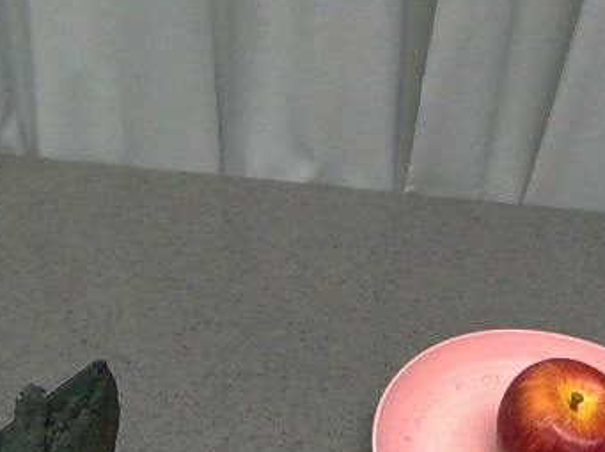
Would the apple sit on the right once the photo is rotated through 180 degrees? No.
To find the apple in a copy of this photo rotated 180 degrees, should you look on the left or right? Left.
